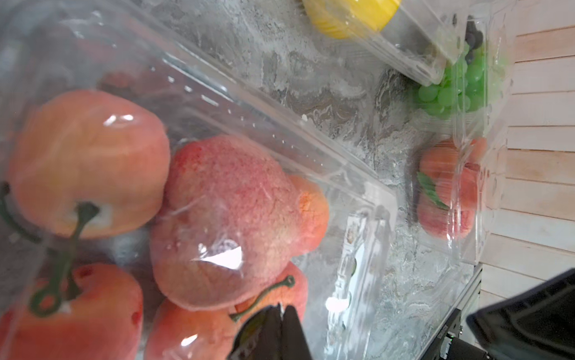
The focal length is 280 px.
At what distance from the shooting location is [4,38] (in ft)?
0.30

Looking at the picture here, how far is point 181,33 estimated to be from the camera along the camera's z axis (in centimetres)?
13.1

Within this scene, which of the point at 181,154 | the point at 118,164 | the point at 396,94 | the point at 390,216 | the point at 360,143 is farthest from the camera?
the point at 390,216

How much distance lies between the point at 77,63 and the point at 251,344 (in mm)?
128

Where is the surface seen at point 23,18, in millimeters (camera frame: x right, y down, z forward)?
(-93, -53, 93)

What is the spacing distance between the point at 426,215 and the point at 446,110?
120 mm

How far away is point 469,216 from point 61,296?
0.35 meters

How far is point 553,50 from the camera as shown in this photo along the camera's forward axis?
0.58 metres

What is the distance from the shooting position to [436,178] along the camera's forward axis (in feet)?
1.03

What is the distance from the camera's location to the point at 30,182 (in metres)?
0.07

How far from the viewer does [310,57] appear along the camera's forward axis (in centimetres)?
19.5

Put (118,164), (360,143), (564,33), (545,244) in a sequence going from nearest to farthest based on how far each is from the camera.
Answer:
(118,164) < (360,143) < (564,33) < (545,244)

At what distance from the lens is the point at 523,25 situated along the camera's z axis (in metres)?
0.60

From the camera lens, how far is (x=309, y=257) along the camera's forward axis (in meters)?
0.23

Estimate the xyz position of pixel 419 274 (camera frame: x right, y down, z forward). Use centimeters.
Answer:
(18.5, 12.3, 40.6)

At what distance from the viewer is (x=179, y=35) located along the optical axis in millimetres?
130

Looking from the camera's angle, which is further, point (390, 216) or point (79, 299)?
point (390, 216)

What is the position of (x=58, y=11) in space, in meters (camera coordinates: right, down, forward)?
(-0.086, -0.059, 0.099)

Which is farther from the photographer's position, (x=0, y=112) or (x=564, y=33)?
(x=564, y=33)

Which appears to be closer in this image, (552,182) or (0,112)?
(0,112)

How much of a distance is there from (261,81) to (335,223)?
13.3 centimetres

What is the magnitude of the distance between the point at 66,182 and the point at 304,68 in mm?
155

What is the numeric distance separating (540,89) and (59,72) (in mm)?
822
